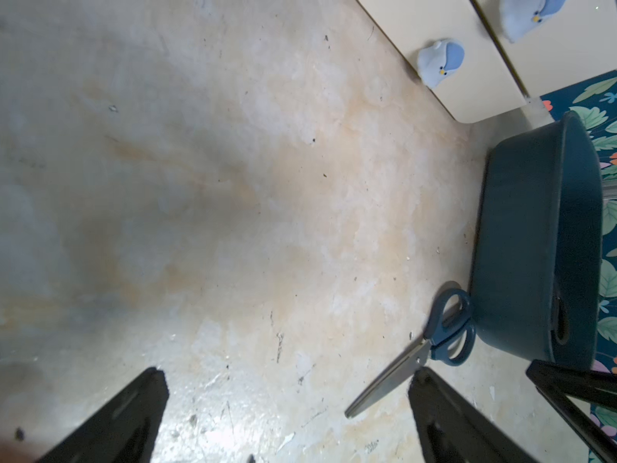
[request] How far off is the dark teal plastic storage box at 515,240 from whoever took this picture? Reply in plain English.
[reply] Around 0.256 m.
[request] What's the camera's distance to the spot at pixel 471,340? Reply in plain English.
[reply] Maybe 0.265 m.
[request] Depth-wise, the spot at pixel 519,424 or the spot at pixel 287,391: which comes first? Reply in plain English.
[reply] The closer one is the spot at pixel 287,391.
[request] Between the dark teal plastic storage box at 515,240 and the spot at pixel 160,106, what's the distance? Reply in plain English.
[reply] Best guess: 0.305 m.
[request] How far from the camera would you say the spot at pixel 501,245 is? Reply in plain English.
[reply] 0.266 m from the camera.
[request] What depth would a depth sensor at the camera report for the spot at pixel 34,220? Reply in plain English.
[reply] I'd estimate 0.094 m.
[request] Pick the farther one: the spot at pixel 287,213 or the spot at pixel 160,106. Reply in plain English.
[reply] The spot at pixel 287,213 sits farther back.
